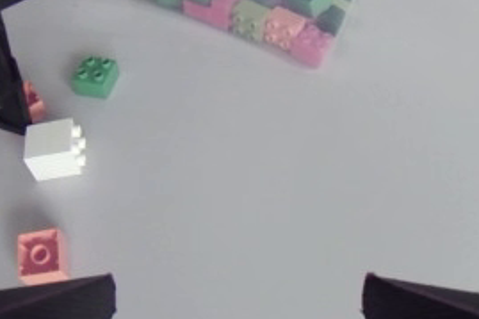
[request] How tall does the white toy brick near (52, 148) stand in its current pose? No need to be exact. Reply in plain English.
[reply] I'd say 0.03 m.
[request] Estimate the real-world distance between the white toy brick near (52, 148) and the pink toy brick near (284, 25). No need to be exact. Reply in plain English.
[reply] About 0.22 m, straight-line.
